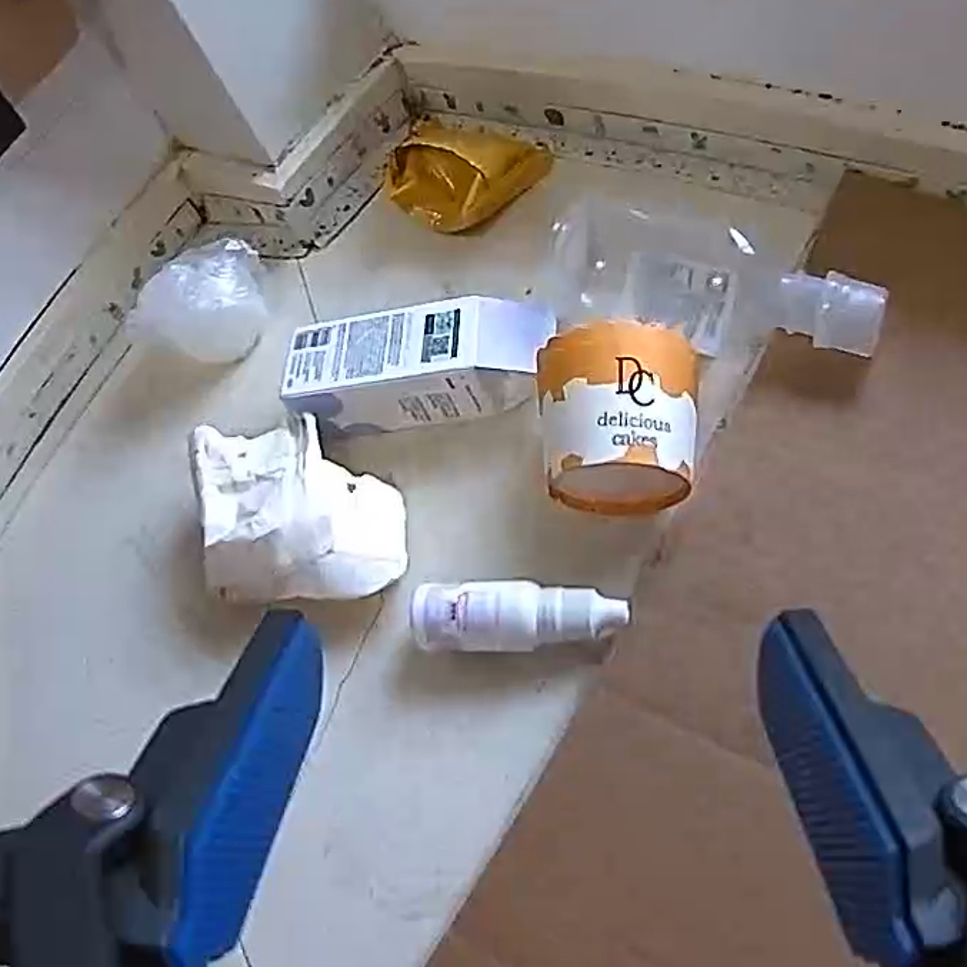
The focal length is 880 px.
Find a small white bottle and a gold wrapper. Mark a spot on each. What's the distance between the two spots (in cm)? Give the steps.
Small white bottle: at (516, 617), depth ≈ 28.7 cm
Gold wrapper: at (462, 179), depth ≈ 40.4 cm
Offset across the image ≈ 17.8 cm
Depth offset = 40.4 − 28.7 = 11.7 cm
Distance = √(offset across the image² + depth offset²) = √(17.8² + 11.7²) = 21.3 cm
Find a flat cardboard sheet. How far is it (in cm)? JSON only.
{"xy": [953, 533], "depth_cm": 27.2}
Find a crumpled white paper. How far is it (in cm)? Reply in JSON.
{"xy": [294, 514], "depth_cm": 30.9}
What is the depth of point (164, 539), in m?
0.367
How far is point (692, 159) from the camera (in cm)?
40.5
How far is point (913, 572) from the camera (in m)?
0.269
